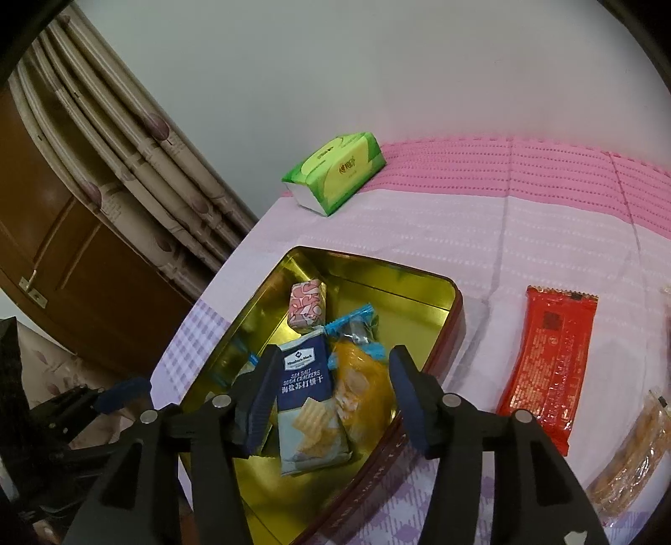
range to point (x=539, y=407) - 10 cm
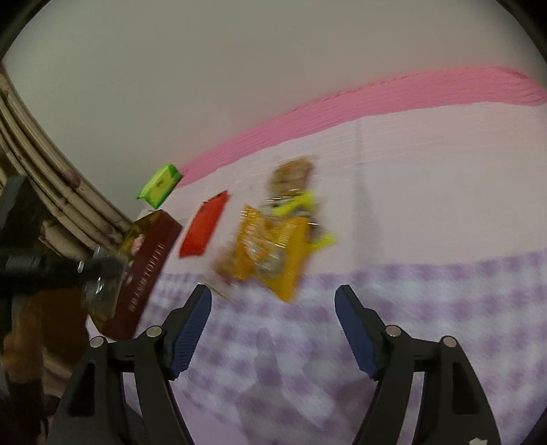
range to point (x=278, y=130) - 40 cm
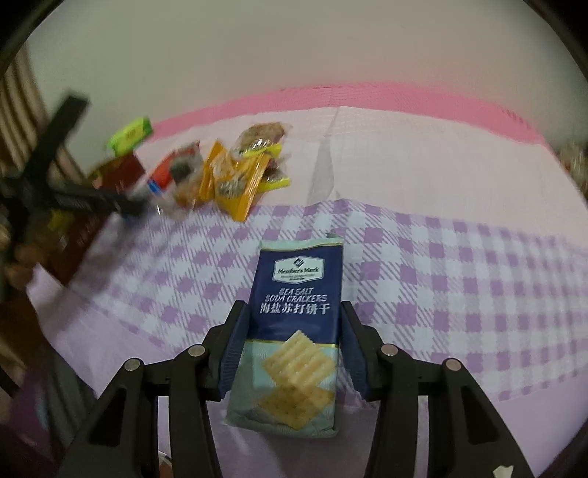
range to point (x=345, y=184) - 19 cm
